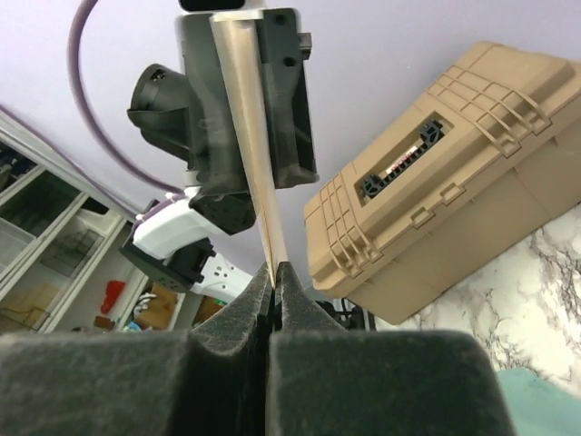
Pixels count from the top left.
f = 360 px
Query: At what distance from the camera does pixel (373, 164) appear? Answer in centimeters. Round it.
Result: The depth is 59 cm.
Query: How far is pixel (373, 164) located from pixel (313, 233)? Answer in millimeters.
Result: Around 154 mm.
